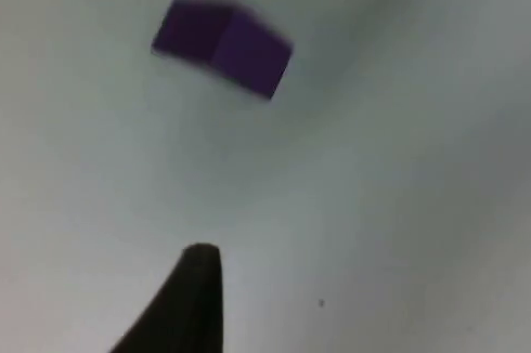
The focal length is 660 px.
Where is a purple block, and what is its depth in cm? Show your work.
Location: (211, 33)
Edge pixels: (167, 14), (287, 65)
Span in pixels = √((287 − 167)² + (65 − 14)²) = 130 px
Physical span ≈ 5.9 cm
Depth = focal length × physical span / span in pixels = 660 × 5.9 / 130 = 30.0 cm
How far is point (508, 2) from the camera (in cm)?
31.2
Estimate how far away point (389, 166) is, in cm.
29.2
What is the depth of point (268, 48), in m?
0.29
